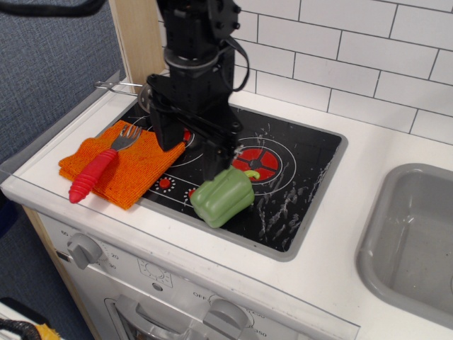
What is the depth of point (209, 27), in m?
0.29
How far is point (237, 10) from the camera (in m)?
0.30
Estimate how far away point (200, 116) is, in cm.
32.9
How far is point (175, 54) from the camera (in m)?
0.30
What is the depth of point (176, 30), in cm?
29.0
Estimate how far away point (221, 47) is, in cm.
31.6
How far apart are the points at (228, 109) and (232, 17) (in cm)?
6.9
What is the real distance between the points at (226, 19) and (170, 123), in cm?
11.9
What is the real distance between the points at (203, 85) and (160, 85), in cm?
5.3
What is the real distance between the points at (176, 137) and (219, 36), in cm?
12.9
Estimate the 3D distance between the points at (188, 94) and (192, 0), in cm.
6.7
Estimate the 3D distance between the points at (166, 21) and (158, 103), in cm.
8.6
